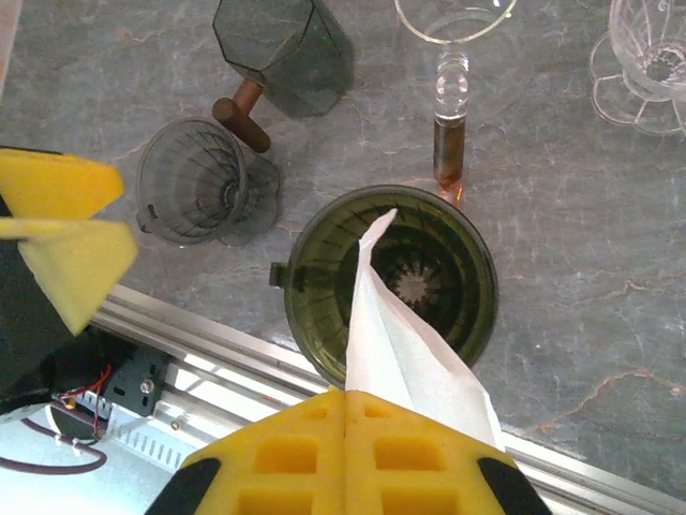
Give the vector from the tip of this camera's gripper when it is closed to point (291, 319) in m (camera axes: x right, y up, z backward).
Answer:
(-0.030, 0.001, -0.125)

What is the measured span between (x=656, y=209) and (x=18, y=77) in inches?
27.45

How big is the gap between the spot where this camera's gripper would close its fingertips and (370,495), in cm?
3.8

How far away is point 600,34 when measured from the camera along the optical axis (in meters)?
0.33

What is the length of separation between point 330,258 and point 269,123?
229 mm

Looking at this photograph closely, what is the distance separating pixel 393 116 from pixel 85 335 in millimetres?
384

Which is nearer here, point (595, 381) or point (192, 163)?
point (595, 381)

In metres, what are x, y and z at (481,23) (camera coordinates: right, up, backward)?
(0.114, 0.195, -0.352)

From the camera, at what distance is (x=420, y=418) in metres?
0.08

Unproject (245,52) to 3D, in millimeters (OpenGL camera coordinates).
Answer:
(-76, 150, -310)

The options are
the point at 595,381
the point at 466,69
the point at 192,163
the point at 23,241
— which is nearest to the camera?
the point at 23,241

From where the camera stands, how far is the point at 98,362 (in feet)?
1.43

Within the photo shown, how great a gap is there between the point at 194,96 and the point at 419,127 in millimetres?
241

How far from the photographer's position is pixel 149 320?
1.467 feet

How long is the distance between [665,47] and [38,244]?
0.41 m

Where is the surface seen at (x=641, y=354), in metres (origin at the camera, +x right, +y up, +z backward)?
(0.221, -0.075, -0.311)

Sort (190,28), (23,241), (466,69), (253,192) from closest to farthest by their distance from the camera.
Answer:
(23,241)
(466,69)
(253,192)
(190,28)

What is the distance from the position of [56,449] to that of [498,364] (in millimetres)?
502

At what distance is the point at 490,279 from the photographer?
7.51 inches

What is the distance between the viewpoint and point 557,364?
0.33 metres

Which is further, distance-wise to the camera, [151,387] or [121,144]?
[121,144]

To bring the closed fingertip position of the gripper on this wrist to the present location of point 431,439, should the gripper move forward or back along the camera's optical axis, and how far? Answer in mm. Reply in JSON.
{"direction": "back", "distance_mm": 24}

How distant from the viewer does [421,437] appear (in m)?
0.07

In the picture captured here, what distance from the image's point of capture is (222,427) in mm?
417

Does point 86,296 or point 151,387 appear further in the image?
point 151,387

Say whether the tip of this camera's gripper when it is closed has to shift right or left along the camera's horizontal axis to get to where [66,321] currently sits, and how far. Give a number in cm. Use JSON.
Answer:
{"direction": "left", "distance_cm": 9.4}

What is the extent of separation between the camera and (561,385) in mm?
327
